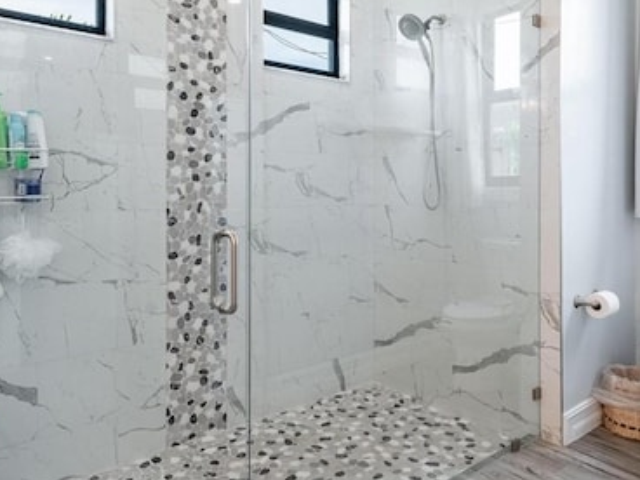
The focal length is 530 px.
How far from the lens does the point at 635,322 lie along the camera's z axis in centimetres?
272

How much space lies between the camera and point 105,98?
201cm

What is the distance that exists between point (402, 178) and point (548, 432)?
4.23ft

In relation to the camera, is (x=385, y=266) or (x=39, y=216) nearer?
(x=39, y=216)

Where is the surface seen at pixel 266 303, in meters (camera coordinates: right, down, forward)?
(-0.22, 0.25, 2.25)

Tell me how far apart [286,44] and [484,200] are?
43.4 inches

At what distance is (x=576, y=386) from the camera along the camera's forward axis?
2.41 metres

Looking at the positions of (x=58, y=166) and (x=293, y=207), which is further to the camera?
(x=293, y=207)

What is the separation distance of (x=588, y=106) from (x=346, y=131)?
1.13 m

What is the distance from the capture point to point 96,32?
6.55 feet

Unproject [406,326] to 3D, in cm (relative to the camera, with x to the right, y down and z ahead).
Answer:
(38, 37, 237)

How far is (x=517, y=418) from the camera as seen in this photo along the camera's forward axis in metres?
2.41

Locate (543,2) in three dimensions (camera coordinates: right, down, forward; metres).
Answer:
(1.01, -1.07, 2.26)

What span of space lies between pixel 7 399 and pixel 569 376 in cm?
222

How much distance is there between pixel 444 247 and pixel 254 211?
83cm

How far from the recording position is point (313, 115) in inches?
90.5

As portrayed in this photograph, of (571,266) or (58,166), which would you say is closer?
(58,166)

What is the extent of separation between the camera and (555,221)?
2.30 m

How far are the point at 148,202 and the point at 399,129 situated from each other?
110 centimetres

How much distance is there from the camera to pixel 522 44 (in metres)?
2.30

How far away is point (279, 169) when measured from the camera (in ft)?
7.34
